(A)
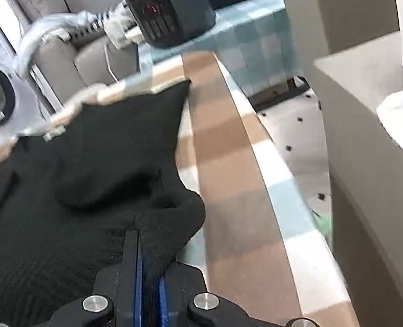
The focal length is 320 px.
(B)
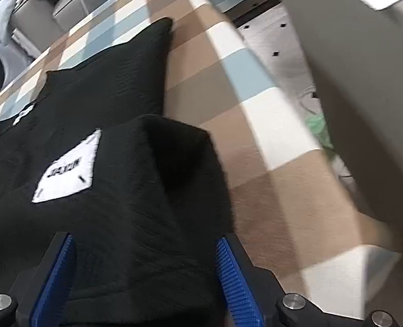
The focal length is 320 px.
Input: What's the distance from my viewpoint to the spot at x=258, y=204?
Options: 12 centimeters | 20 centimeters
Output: 20 centimeters
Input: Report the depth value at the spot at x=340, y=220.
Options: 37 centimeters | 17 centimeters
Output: 17 centimeters
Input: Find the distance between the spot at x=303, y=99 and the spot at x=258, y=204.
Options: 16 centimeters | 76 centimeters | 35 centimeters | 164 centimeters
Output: 76 centimeters
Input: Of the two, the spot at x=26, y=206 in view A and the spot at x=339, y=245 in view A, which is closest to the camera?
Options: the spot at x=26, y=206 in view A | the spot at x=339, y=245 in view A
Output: the spot at x=26, y=206 in view A
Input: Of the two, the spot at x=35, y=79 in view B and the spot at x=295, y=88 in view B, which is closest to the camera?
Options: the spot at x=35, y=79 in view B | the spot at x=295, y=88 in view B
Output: the spot at x=35, y=79 in view B
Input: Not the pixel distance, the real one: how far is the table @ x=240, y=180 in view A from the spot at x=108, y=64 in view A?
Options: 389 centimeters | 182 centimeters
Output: 182 centimeters
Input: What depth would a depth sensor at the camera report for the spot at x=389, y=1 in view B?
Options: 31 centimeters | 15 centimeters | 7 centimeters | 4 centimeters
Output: 15 centimeters
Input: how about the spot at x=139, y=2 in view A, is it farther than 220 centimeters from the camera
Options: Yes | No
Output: No
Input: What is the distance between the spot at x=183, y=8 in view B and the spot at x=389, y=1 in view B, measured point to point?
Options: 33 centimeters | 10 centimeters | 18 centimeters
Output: 33 centimeters
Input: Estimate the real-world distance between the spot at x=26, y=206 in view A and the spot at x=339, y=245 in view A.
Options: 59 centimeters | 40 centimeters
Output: 59 centimeters
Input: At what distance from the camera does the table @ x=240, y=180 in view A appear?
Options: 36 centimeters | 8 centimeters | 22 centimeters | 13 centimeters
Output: 36 centimeters
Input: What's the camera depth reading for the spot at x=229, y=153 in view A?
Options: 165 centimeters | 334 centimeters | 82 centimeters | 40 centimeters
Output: 40 centimeters
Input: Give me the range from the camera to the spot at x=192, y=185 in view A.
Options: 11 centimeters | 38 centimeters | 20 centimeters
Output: 38 centimeters
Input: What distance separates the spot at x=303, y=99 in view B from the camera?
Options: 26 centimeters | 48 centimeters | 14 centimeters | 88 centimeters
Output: 88 centimeters
